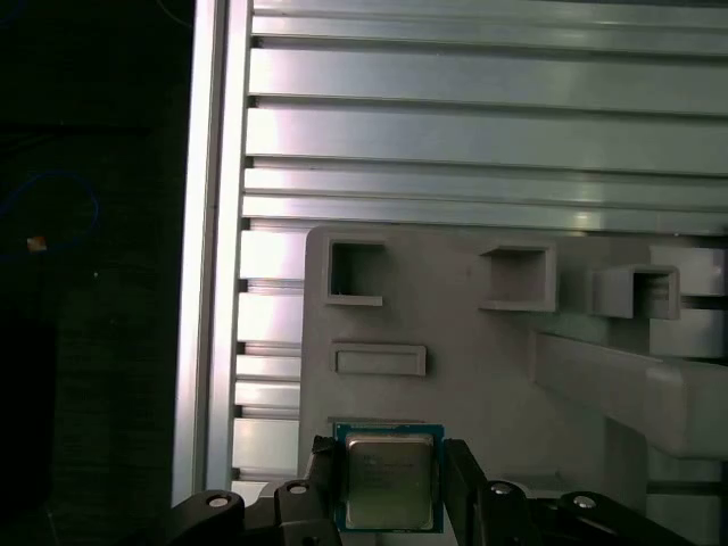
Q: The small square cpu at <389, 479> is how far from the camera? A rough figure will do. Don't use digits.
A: Fourteen centimetres.
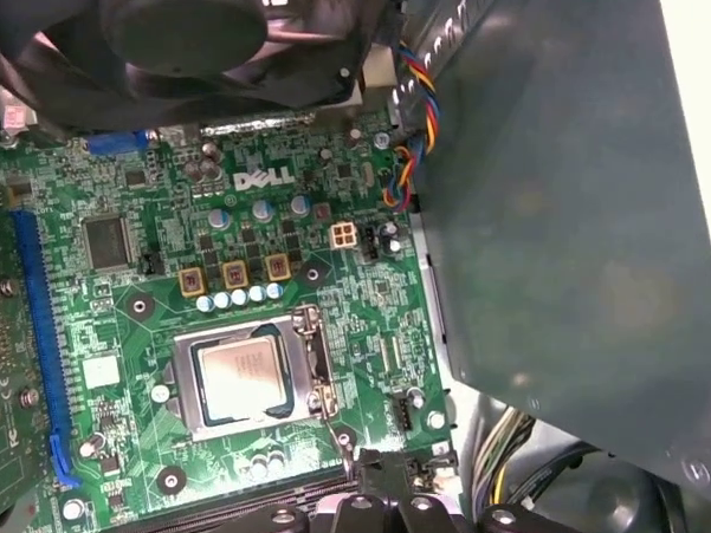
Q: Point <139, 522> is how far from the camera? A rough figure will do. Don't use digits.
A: Nineteen centimetres.
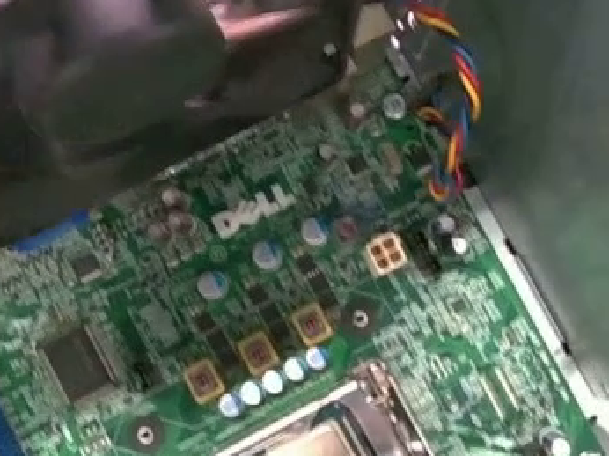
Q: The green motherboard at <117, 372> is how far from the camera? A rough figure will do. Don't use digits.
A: Twenty-two centimetres.
